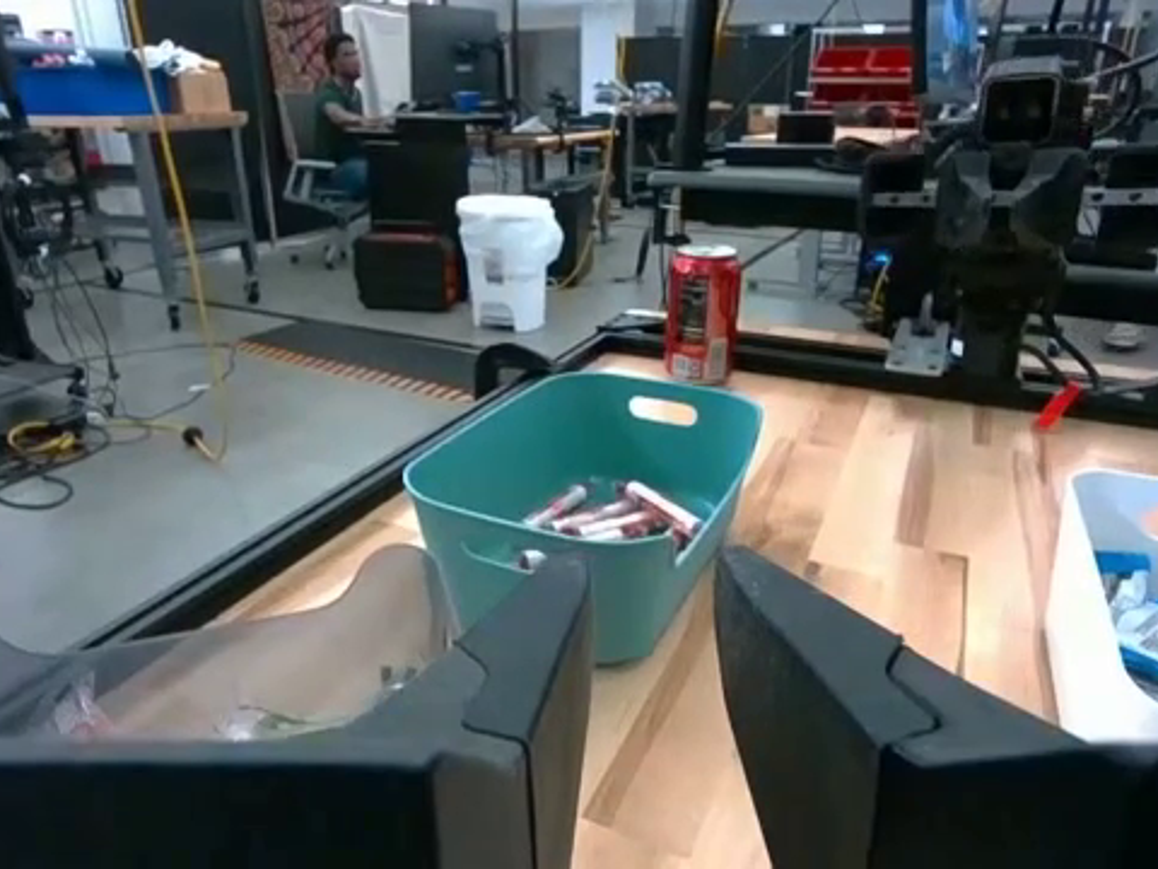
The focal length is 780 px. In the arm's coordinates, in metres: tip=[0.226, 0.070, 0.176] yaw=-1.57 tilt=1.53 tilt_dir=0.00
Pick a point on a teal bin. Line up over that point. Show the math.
Teal bin: at (580, 433)
Going straight down, the gripper lands: below the image
Offset right in the image: about -0.010 m
Offset up in the image: about 0.397 m
Image right, in the arm's axes = (cos(yaw), sin(yaw)) = (cos(-1.57), sin(-1.57)) = (0.001, -1.000)
Image up, in the arm's axes = (-sin(yaw), cos(yaw)) = (1.000, 0.001)
Move = offset right * image right + offset up * image up = -0.010 * (0.001, -1.000) + 0.397 * (1.000, 0.001) = (0.397, 0.010) m
Goal = tip + move = (0.226, 0.070) + (0.397, 0.010) = (0.623, 0.080) m
Distance to move = sqrt(0.397^2 + 0.010^2) = 0.397 m
Lined up before the move (within 0.02 m)? 0.397 >= 0.02, so no
